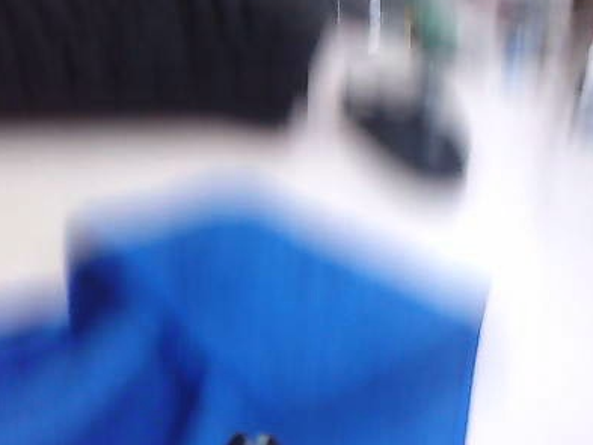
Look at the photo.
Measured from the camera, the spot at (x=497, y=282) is 40 centimeters away.
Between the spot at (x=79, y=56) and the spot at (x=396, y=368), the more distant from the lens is the spot at (x=79, y=56).
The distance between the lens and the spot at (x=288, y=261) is 32 centimeters.
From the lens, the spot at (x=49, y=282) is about 34 centimeters away.
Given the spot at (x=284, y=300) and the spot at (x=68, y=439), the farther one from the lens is the spot at (x=284, y=300).
